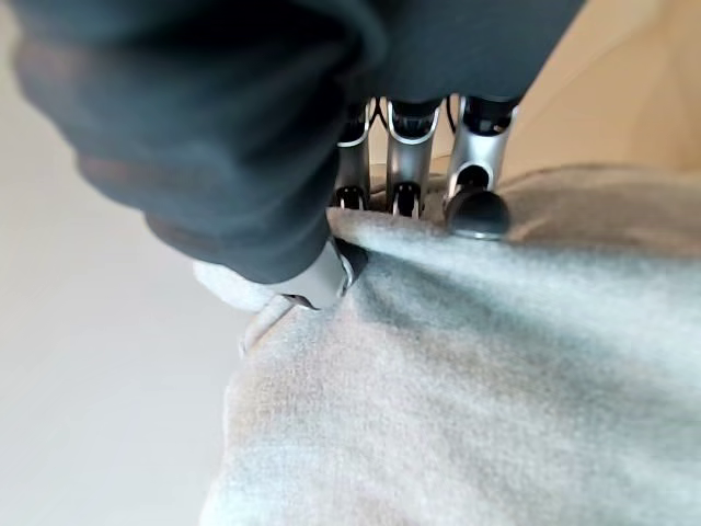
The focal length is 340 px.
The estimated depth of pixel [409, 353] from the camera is 11.0 cm.
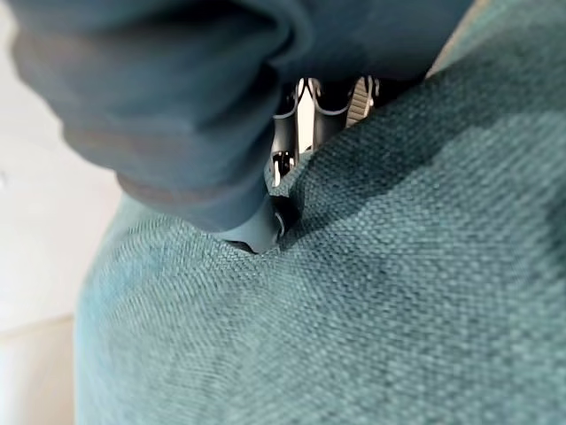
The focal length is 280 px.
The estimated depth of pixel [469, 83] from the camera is 8.0 cm.
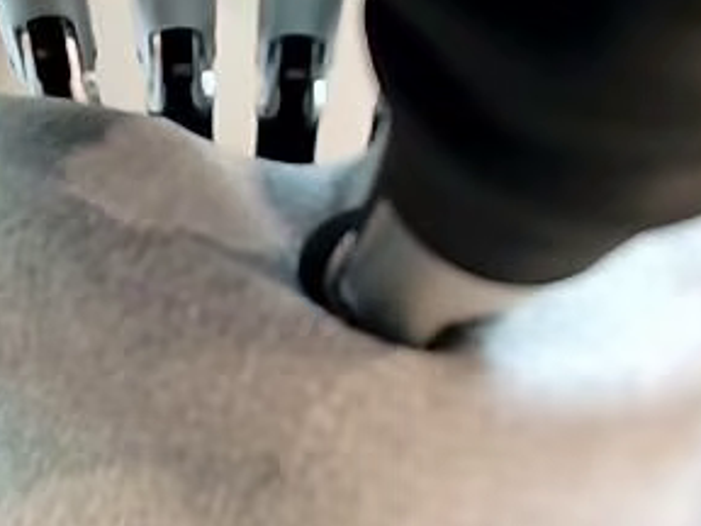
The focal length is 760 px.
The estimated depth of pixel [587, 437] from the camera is 10.9 cm.
